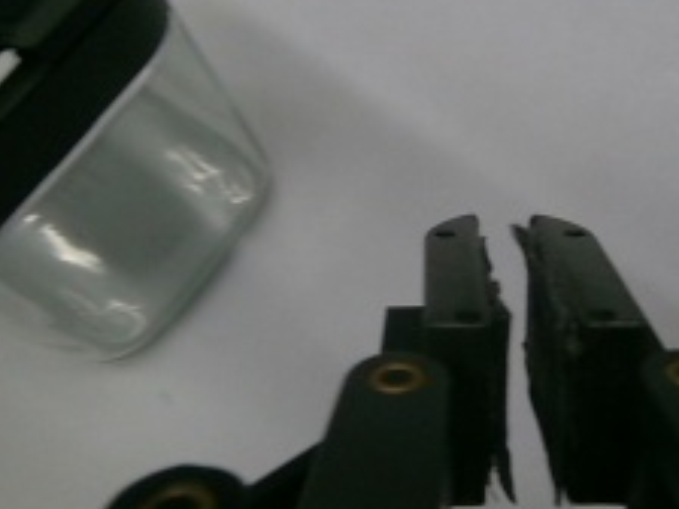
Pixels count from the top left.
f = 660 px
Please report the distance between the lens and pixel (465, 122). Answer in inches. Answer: I'd say 7.4in.
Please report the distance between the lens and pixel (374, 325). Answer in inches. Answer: I'd say 6.8in.
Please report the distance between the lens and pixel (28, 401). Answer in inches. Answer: I'd say 7.4in.
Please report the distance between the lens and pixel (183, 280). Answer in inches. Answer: I'd say 7.2in.
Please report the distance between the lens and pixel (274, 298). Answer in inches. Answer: I'd say 7.2in.
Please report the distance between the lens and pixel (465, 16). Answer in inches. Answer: I'd say 7.9in.
